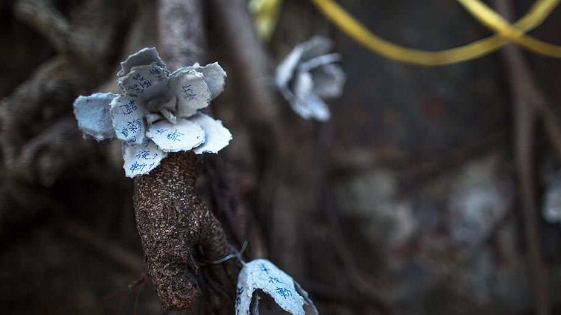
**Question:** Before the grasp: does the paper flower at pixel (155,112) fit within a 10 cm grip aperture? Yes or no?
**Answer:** yes

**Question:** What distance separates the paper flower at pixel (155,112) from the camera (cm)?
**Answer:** approx. 24.3 cm

